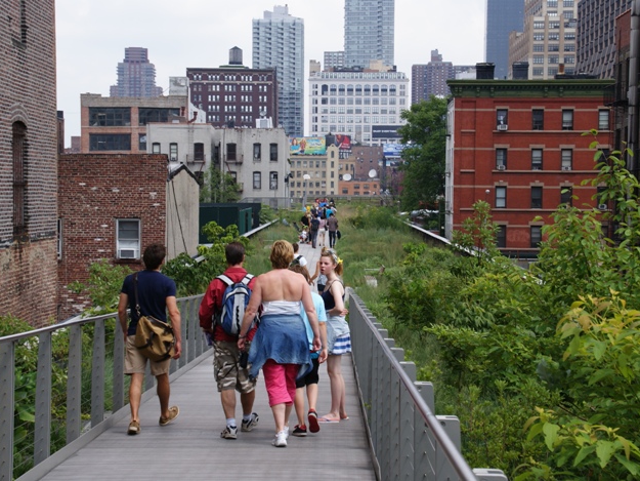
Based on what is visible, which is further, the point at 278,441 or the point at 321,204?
the point at 321,204

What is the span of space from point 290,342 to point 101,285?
10.5 m

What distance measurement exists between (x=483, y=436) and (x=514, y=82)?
191ft

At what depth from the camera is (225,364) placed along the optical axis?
940cm

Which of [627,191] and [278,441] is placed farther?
[627,191]

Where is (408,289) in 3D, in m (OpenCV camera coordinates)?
(1.71, 0.95, 18.57)

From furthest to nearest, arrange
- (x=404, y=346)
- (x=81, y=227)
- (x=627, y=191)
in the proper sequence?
(x=81, y=227)
(x=404, y=346)
(x=627, y=191)

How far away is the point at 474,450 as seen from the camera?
28.8 ft

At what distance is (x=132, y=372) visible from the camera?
9561 millimetres

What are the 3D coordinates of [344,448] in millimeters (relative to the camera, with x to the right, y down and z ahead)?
(231, 1949, 8974)

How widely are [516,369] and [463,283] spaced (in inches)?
292

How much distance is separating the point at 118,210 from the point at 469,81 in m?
37.2

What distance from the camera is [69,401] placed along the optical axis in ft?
29.1

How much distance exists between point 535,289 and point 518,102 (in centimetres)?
5505

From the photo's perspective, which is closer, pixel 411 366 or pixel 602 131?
pixel 411 366

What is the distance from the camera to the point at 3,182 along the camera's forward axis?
67.4ft

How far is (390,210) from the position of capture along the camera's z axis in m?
62.6

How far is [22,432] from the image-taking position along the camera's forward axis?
8.32m

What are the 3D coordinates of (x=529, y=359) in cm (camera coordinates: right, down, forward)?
(254, 144, 1153)

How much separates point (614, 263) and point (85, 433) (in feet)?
20.0

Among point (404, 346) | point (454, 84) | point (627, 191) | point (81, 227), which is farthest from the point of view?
point (454, 84)

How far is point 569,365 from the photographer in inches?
327

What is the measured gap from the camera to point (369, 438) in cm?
942
